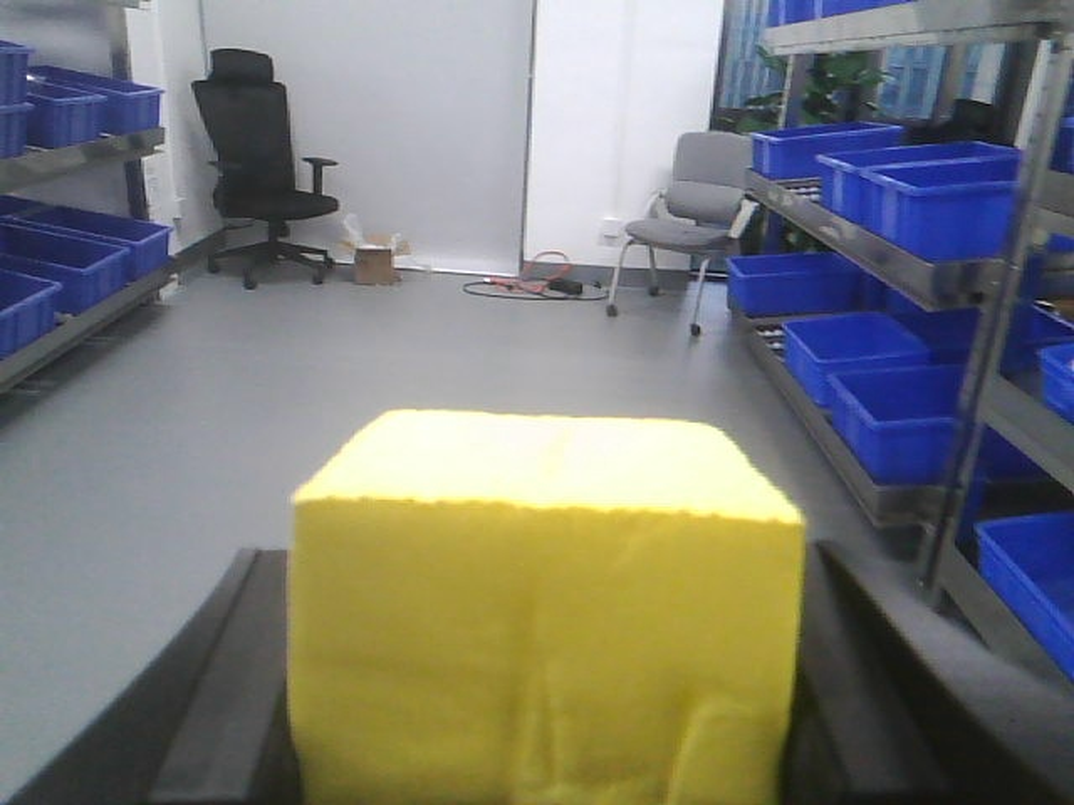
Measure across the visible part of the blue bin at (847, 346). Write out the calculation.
Actual span ≈ 34.3 cm
Edges: (791, 371), (898, 324)
Span in the image = √((898 - 791)² + (371 - 324)²) = 117 px
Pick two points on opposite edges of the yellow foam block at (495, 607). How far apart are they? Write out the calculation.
Actual span ≈ 4.8 cm
Edges: (291, 607), (797, 607)
Span in the image = 797 - 291 = 506 px
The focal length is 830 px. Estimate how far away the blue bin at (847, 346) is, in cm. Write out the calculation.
Depth = focal length × actual span / span in the image = 830 × 34.3 / 117 = 243.3 cm
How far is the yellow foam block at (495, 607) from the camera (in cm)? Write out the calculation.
Depth = focal length × actual span / span in the image = 830 × 4.8 / 506 = 7.9 cm
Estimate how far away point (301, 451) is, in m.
2.319
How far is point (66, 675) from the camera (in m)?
1.490
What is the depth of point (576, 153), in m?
3.916
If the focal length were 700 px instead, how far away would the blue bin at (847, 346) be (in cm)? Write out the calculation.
Depth = focal length × actual span / span in the image = 700 × 34.3 / 117 = 205.2 cm
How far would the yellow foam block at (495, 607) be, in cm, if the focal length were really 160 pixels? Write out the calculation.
Depth = focal length × actual span / span in the image = 160 × 4.8 / 506 = 1.5 cm
